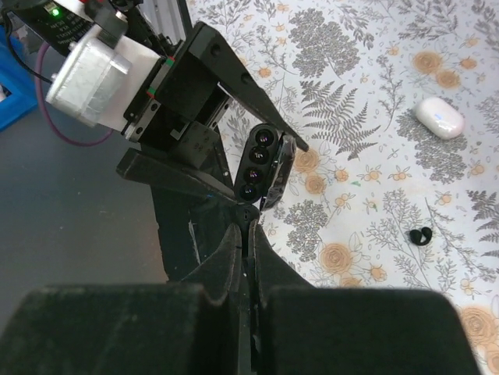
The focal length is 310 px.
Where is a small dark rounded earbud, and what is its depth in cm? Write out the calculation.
Position in the image: (416, 234)
Edge pixels: (409, 236), (431, 236)
Size in pixels = 431 - 409 = 22 px
Actual size ≈ 2.7 cm
Distance = focal length × actual size / size in pixels = 310 × 2.7 / 22 = 38.0 cm
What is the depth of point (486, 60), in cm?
44.0
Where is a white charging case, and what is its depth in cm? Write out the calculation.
Position in the image: (433, 112)
Edge pixels: (421, 102), (459, 134)
Size in pixels = √((459 - 421)² + (134 - 102)²) = 50 px
Actual size ≈ 6.5 cm
Distance = focal length × actual size / size in pixels = 310 × 6.5 / 50 = 40.3 cm
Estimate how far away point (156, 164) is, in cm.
22.0
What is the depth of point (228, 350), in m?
0.062
